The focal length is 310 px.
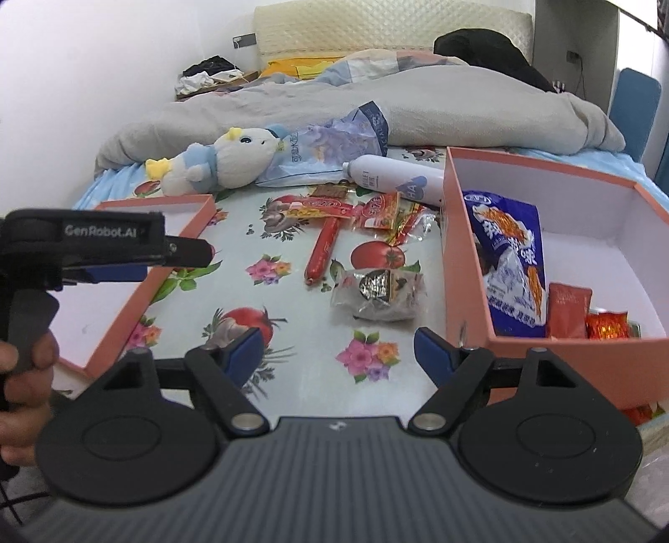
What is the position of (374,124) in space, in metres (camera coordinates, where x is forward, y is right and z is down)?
(0.516, 0.062, -0.237)

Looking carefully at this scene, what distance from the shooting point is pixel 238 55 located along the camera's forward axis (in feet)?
5.88

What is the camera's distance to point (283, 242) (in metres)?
0.43

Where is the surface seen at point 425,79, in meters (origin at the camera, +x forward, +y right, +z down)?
(0.796, 0.256, -0.535)

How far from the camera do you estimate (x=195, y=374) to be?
0.237 feet

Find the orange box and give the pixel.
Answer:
[464,293]

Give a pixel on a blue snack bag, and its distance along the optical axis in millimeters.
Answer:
[508, 267], 257 millimeters

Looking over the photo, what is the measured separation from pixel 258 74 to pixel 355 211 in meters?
1.88

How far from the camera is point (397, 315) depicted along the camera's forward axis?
11.76 inches

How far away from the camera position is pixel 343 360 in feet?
0.92

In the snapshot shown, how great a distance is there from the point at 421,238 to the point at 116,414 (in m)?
0.41

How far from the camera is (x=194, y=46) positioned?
1643 mm

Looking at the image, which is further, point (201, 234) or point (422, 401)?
point (201, 234)

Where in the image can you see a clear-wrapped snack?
(379, 293)

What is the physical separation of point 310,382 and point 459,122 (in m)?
0.63

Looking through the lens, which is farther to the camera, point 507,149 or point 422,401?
point 507,149

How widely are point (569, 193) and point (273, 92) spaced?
0.81 meters

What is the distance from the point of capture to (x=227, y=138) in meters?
0.50

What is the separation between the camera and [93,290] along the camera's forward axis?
0.36 metres

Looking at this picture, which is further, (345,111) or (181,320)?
(345,111)

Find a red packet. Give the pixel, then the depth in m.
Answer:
(569, 309), 0.267 m
